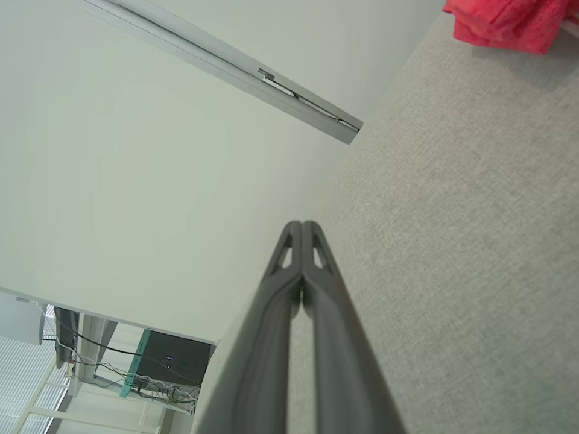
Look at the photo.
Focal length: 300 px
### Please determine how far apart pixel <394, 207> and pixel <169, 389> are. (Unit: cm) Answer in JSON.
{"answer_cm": 204.2}

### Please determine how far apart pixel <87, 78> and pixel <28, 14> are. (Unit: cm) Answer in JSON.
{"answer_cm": 13.9}

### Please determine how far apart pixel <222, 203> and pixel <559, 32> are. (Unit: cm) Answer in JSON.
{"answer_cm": 73.6}

